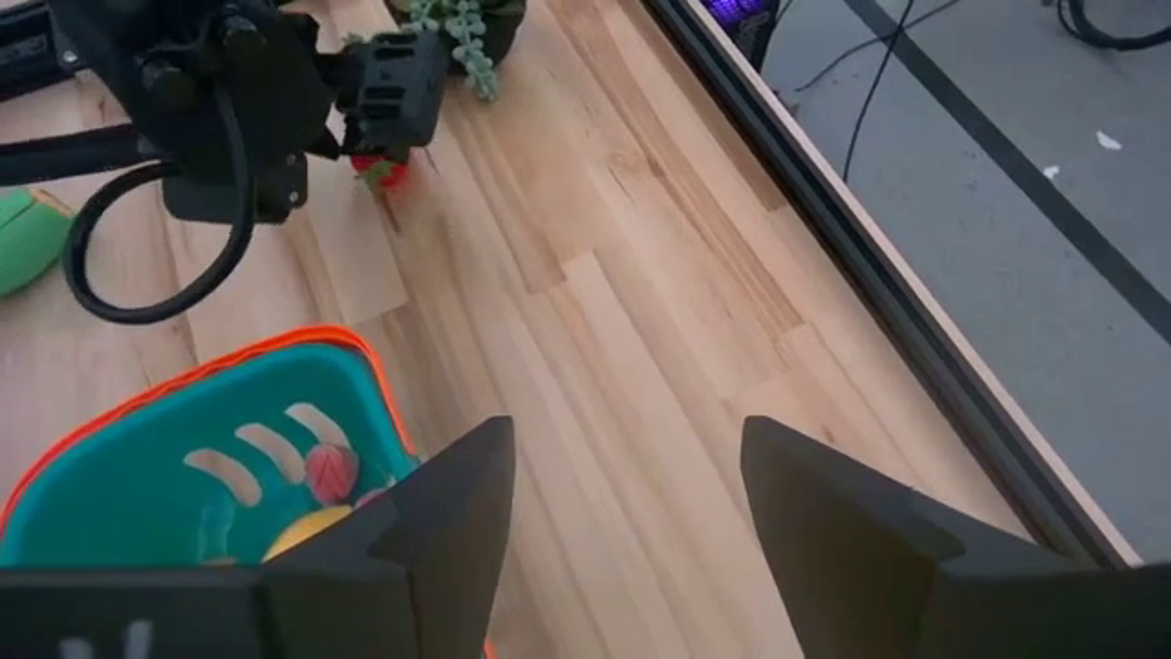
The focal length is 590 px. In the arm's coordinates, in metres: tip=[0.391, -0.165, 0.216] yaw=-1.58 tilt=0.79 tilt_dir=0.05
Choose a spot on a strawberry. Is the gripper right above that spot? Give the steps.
Strawberry: at (379, 172)
Going straight down, the gripper lands at: (630, 545)
Gap right in the image ≈ -0.160 m
Gap up in the image ≈ 0.236 m
Image right, in the arm's axes = (cos(yaw), sin(yaw)) = (cos(-1.58), sin(-1.58)) = (-0.009, -1.000)
Image up, in the arm's axes = (-sin(yaw), cos(yaw)) = (1.000, -0.009)
Move = gap right × image right + gap up × image up = -0.160 × (-0.009, -1.000) + 0.236 × (1.000, -0.009) = (0.237, 0.158) m
Target = tip + move = (0.391, -0.165) + (0.237, 0.158) = (0.628, -0.007) m
Length of the move = √(0.237² + 0.158²) = 0.285 m
Lined up (within 0.02 m)? 0.285 ≥ 0.02, so no
